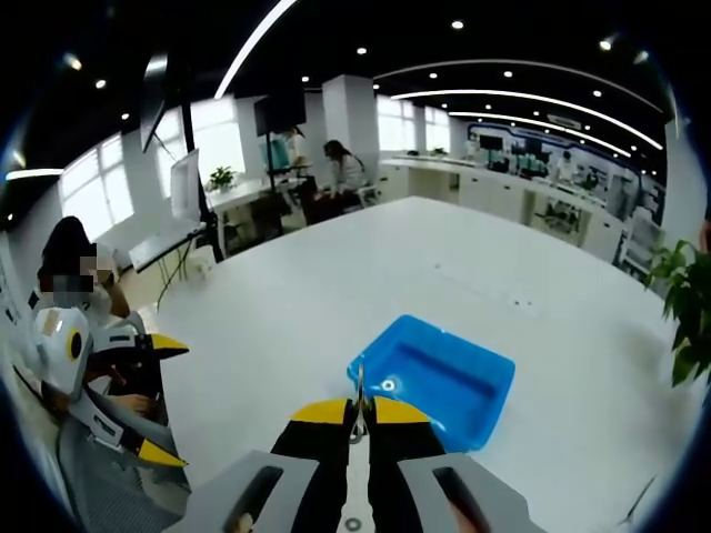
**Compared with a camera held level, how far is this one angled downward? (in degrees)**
29

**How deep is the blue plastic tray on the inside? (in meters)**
0.048

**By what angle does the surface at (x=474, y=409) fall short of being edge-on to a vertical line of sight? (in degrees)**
89

